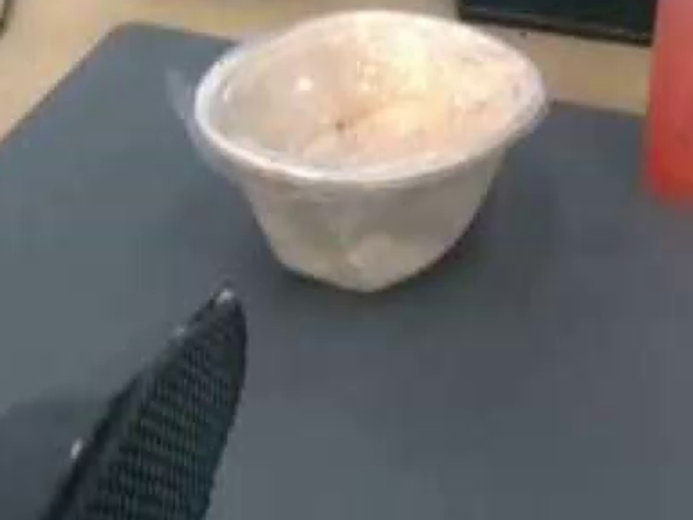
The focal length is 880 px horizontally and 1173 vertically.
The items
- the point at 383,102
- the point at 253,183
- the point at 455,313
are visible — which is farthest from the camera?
the point at 383,102

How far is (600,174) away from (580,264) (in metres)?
0.107

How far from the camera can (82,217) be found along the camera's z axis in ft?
1.565

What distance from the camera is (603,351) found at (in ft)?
1.372

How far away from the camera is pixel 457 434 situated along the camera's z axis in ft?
1.211

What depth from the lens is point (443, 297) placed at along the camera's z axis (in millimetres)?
445

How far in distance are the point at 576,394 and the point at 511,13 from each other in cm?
43.3

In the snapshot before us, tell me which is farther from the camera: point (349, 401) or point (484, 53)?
point (484, 53)

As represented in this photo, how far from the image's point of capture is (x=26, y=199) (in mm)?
485

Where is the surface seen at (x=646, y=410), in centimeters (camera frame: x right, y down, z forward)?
(13.6, 5.2, 38.7)

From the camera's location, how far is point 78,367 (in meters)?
0.389

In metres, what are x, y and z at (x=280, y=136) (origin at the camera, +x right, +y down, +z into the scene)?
(-0.031, -0.047, 0.463)

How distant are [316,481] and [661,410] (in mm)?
158

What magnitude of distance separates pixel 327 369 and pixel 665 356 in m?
0.163

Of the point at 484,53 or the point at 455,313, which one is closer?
the point at 455,313

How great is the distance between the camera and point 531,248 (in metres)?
0.485

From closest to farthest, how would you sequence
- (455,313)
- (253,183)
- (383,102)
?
(253,183) → (455,313) → (383,102)

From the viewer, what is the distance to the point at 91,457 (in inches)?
3.42

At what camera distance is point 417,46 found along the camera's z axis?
1.726ft

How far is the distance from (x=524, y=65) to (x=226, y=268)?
7.42 inches

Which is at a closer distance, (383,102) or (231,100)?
(231,100)

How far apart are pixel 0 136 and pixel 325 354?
23.9 cm

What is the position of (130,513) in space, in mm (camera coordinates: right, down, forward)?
(-20, 18, 91)
